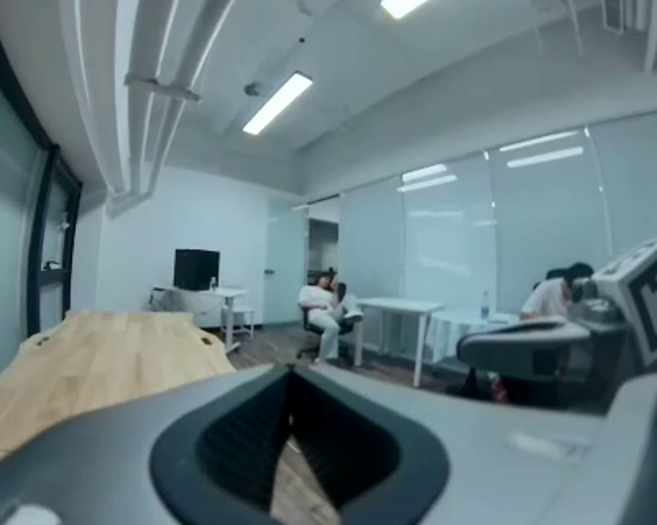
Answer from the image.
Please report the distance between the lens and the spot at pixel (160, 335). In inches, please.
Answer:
about 37.8 in
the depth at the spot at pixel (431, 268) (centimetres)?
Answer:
about 298.0 cm
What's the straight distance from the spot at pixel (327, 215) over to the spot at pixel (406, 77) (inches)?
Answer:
about 105.4 in
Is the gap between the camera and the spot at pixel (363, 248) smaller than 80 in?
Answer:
no
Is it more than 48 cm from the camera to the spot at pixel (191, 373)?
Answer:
yes
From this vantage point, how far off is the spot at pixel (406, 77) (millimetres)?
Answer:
about 2775 mm
